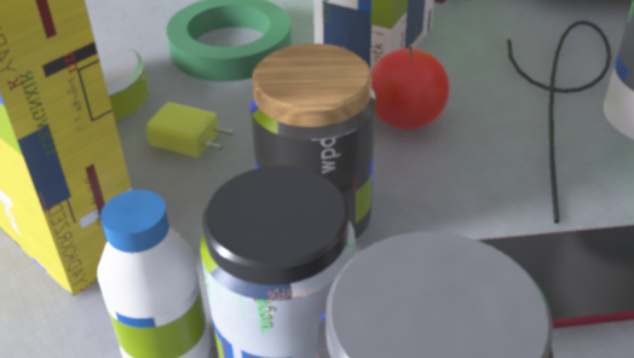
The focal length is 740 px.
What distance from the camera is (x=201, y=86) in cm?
65.0

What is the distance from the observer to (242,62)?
644 mm

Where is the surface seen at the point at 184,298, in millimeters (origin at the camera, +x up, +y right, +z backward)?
(-60, -67, -376)

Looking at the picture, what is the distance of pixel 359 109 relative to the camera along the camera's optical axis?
0.436 meters

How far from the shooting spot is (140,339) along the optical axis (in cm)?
38.2

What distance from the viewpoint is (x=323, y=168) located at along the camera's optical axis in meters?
0.445

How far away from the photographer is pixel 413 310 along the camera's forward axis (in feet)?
0.889

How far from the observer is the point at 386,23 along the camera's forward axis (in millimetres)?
611

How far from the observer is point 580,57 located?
2.211ft

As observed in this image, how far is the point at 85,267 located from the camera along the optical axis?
472 mm
